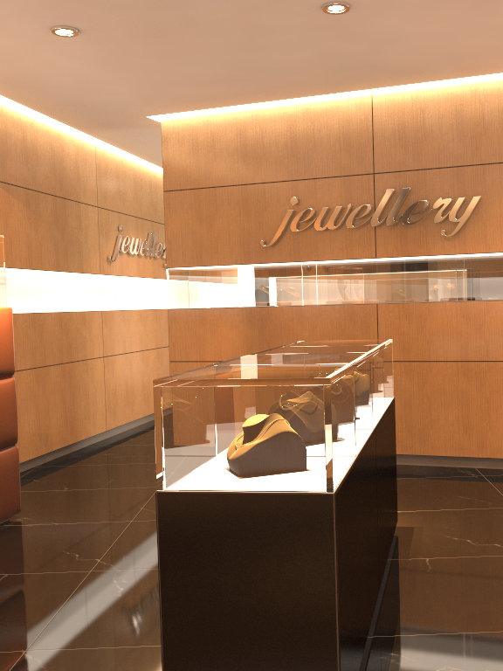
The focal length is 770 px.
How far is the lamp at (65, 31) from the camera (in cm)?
511.7
